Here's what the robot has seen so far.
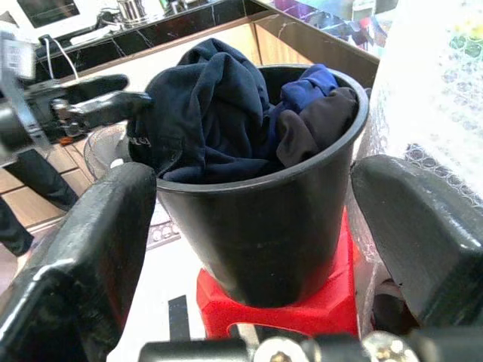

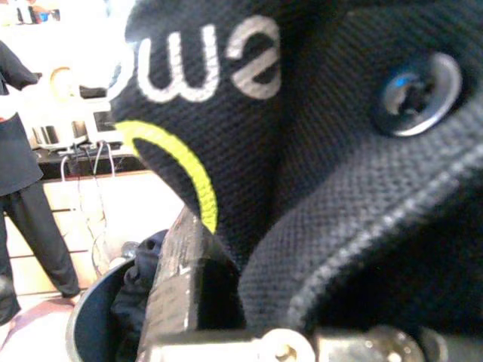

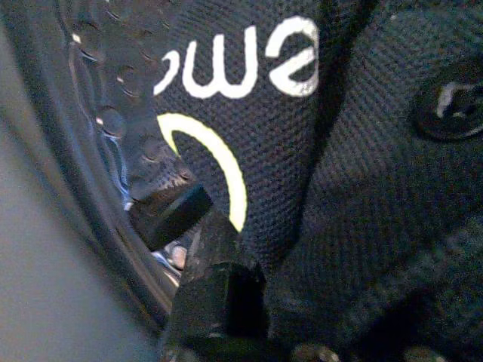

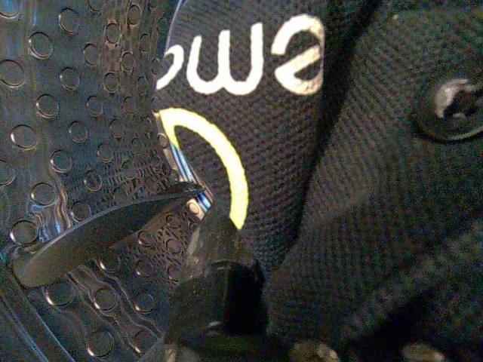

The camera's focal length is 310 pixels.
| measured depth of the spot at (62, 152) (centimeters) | 31 |
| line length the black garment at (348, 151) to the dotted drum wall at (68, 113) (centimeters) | 34 |
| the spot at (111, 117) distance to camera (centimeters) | 38 |
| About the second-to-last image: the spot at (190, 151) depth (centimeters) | 6 |
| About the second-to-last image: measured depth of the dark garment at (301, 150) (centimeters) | 5 |
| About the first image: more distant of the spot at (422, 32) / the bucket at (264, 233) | bucket at (264, 233) |
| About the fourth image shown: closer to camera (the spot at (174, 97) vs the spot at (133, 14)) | spot at (174, 97) |
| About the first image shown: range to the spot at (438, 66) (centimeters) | 21 |
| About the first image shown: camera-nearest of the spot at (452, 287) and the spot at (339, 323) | spot at (452, 287) |
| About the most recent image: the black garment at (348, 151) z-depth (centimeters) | 5 |
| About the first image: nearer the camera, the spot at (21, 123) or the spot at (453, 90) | spot at (453, 90) |
